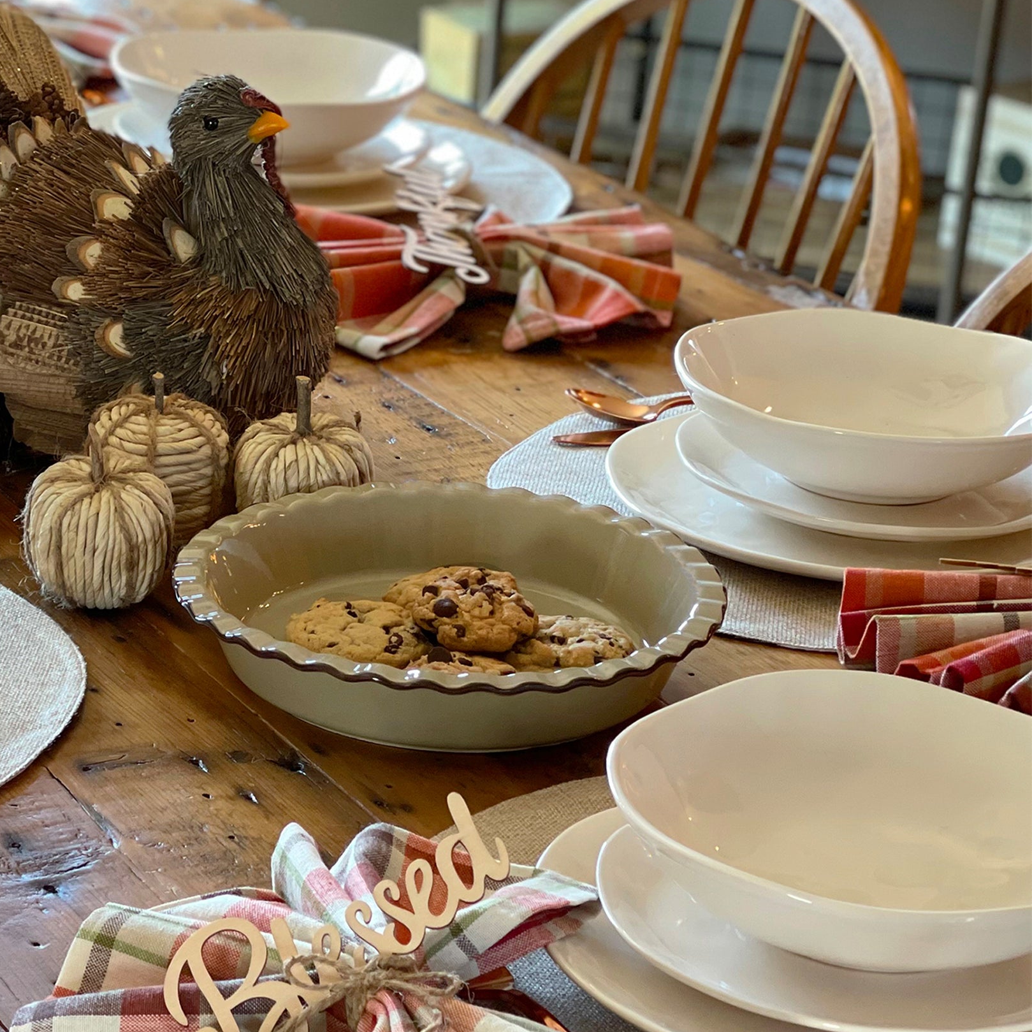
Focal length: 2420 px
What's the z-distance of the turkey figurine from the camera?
roughly 123cm

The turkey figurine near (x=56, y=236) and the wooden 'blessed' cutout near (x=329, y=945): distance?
roughly 48cm

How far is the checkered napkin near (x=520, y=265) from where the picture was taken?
roughly 157cm

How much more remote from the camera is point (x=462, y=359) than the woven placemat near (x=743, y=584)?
roughly 29cm

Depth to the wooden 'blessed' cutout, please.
roughly 89cm

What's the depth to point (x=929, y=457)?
roughly 118cm

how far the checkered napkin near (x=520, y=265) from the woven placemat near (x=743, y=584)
roughly 42cm

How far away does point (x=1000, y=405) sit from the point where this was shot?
roughly 129cm

